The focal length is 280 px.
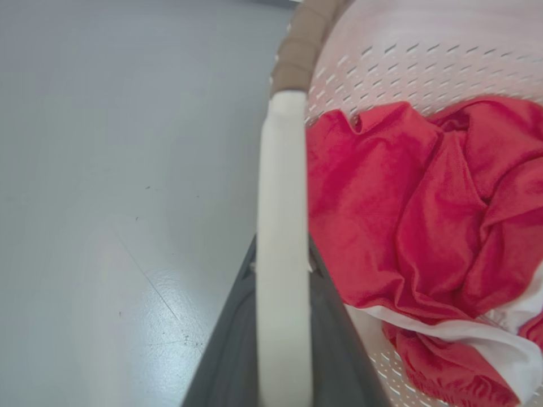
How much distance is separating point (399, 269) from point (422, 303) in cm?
2.5

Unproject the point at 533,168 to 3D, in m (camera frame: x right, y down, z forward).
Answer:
(0.161, -0.022, 0.157)

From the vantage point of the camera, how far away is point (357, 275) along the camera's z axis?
17.0cm

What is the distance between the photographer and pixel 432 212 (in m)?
0.170

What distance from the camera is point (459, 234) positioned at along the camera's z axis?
16.8 centimetres

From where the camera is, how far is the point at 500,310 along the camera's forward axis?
14.6 centimetres

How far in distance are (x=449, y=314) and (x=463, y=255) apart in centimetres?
3.8

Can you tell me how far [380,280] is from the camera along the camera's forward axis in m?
0.169

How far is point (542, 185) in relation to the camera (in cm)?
15.7

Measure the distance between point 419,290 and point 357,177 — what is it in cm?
8.2

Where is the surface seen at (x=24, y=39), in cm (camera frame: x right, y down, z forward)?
(-23.3, -15.5, 26.6)

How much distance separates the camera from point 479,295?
0.154 m

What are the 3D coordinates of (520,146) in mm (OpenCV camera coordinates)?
(157, -37, 164)

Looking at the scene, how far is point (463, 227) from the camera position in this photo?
0.169 metres

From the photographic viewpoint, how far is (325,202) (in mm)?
175
